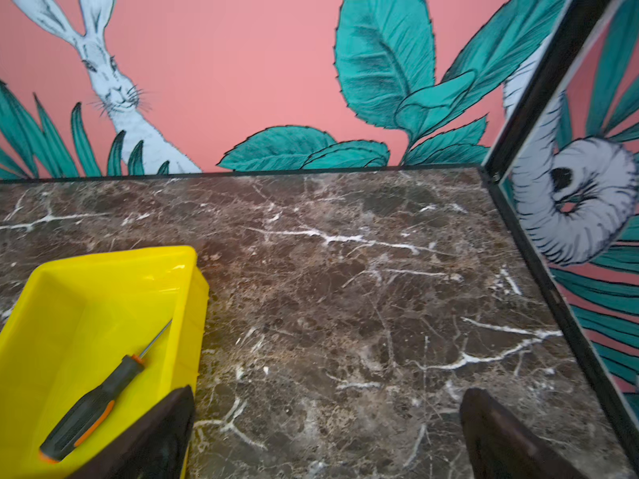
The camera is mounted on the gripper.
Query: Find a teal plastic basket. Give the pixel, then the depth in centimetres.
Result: No teal plastic basket in view, so I can't say.
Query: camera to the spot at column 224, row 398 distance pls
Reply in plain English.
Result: I'd estimate 28.7 cm.
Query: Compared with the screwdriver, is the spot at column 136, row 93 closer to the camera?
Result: no
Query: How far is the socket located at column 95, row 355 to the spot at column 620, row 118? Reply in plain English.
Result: The camera can't see the socket from here.
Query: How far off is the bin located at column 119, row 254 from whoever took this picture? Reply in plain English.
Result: Roughly 31.0 cm from the viewpoint.
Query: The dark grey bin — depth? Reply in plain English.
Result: There isn't a dark grey bin in this view.
